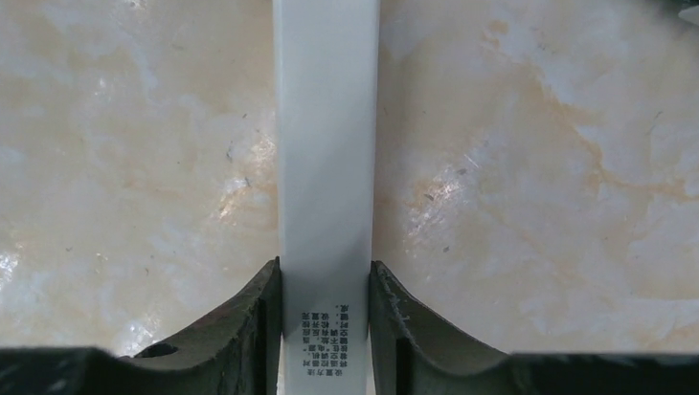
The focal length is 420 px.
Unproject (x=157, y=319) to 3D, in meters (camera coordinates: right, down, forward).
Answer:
(-0.078, 0.050, 0.164)

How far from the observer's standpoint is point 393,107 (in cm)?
14.4

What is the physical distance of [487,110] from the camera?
14.5 cm

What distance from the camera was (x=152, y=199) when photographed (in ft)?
0.497

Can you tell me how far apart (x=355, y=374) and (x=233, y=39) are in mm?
120

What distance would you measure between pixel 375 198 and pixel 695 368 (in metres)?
0.120

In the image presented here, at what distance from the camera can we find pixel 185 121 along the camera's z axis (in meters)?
0.145

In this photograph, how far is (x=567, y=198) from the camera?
153 millimetres

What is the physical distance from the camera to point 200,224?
0.505 feet

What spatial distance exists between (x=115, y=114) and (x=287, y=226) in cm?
7.6

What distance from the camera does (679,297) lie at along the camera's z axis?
0.164 m

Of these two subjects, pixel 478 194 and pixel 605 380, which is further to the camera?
pixel 478 194

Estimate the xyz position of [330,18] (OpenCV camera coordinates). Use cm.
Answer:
(-0.5, -4.8, 11.2)

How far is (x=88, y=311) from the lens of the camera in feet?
0.534

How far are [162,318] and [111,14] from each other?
11.3cm

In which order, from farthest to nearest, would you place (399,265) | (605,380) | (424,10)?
(399,265)
(424,10)
(605,380)

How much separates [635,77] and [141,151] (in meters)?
0.174

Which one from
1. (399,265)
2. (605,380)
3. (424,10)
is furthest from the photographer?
(399,265)

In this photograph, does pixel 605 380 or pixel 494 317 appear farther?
pixel 494 317

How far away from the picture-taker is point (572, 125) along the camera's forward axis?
147 mm

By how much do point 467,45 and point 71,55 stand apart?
134 millimetres

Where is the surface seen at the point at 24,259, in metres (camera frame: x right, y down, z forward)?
(-0.128, 0.024, 0.157)

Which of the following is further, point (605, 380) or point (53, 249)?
point (53, 249)
